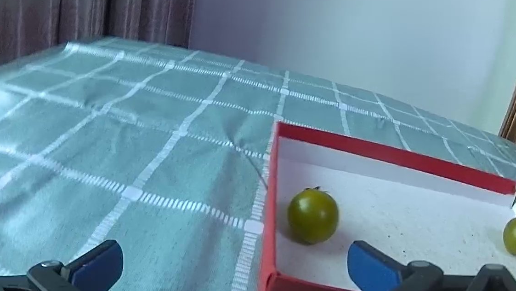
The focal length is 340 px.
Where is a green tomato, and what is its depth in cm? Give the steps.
Pixel: (313, 210)
Edges: (313, 188), (313, 243)
Span in the image = 243 − 188 = 55 px
True span ≈ 3.6 cm
Depth = focal length × true span / span in the image = 340 × 3.6 / 55 = 22.3 cm
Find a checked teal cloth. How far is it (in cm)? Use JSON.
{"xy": [70, 148], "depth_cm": 27.4}
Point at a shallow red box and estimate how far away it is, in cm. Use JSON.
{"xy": [445, 214], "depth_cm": 28.7}
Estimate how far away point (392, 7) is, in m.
0.988
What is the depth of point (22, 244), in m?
0.172
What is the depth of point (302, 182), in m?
0.292
